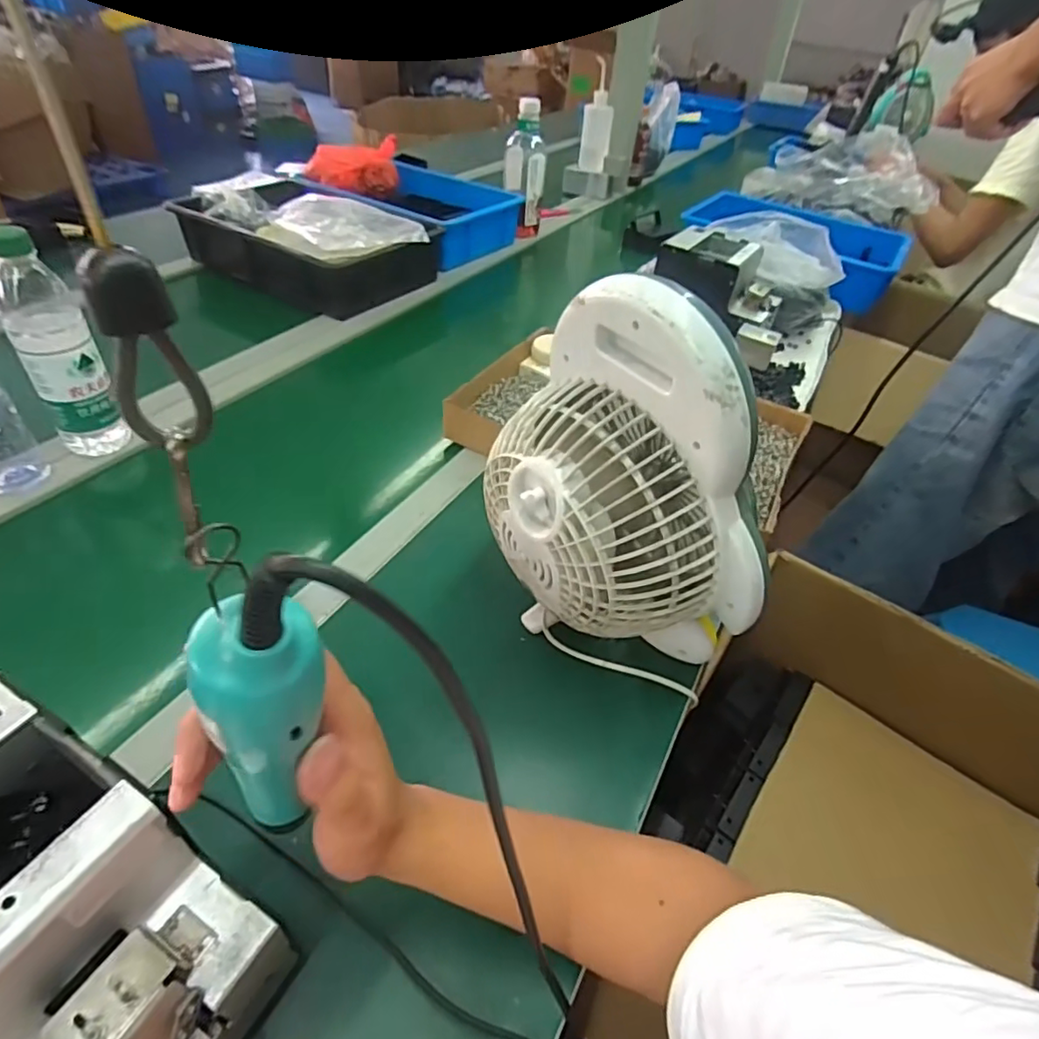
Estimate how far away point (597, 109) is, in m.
1.47
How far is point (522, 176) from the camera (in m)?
1.20
